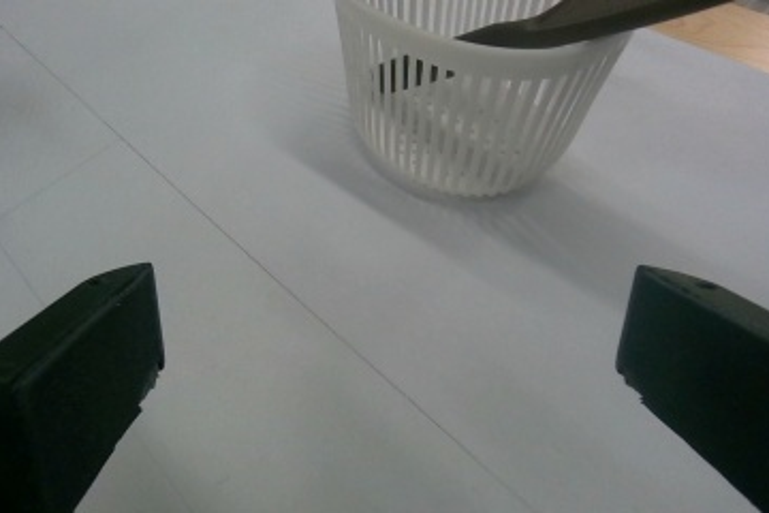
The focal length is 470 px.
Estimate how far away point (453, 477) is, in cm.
18.1
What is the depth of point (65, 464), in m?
0.063
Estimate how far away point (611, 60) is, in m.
0.189
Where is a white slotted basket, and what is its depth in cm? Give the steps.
Location: (471, 131)
Endpoints: (349, 98), (592, 98)
Size in the image = 592 − 349 = 243 px
Actual size ≈ 11.5 cm
Depth = focal length × actual size / size in the image = 470 × 11.5 / 243 = 22.2 cm
